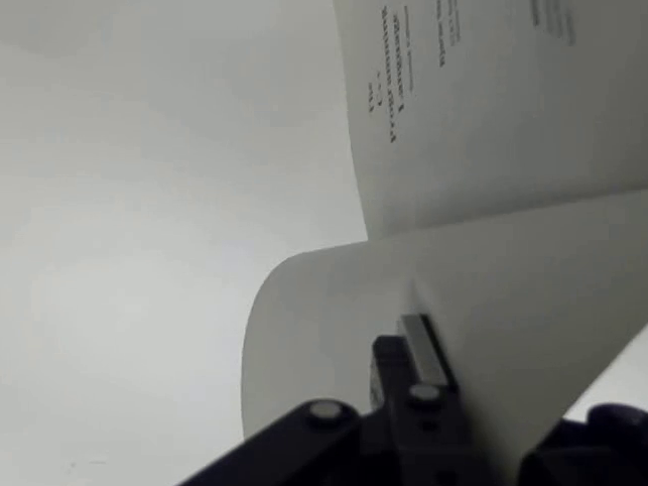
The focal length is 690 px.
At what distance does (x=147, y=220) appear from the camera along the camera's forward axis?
460 millimetres

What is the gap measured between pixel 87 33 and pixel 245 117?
102 millimetres

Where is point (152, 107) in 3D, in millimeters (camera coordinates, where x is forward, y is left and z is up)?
(422, 105, 83)

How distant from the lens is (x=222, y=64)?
40.9 cm

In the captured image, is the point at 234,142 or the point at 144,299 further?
the point at 144,299

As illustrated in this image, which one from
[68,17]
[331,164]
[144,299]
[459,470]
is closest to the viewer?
[459,470]

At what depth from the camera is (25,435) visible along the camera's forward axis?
55.8cm

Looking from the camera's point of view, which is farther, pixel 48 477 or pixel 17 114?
pixel 48 477

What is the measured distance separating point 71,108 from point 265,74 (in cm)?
12.2

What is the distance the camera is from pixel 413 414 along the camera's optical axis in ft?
0.385

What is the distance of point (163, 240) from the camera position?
18.41 inches

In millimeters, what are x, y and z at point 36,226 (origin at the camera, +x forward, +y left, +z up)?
(462, 196, 11)

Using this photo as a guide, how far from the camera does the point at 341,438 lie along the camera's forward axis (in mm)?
111

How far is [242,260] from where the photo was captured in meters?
0.475

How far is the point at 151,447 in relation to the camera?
0.564m

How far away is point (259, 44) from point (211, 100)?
4.5 centimetres

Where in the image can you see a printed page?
[515, 90]

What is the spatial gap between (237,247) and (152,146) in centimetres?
8.8
